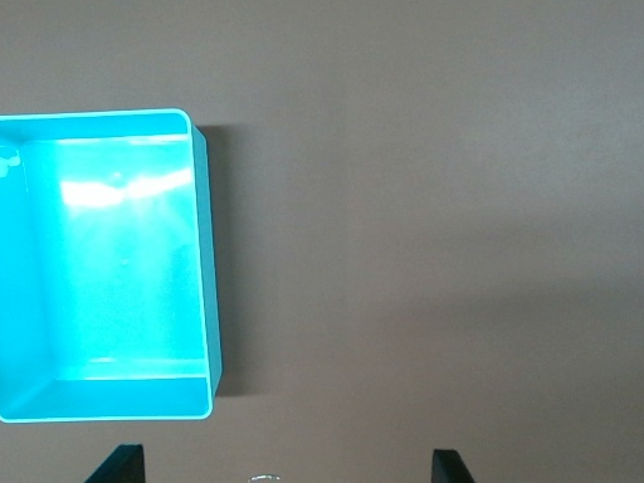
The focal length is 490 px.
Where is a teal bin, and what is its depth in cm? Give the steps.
Position in the image: (206, 263)
Opposite edges: (75, 113), (96, 420)
Size in the image = √((96 - 75)² + (420 - 113)²) = 308 px
Physical size ≈ 32.8 cm
Depth = focal length × physical size / size in the image = 490 × 32.8 / 308 = 52.2 cm
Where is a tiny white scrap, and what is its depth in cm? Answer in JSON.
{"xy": [267, 477], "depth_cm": 65.3}
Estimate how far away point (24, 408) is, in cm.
55.8
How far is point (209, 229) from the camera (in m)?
0.57
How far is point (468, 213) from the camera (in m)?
0.59
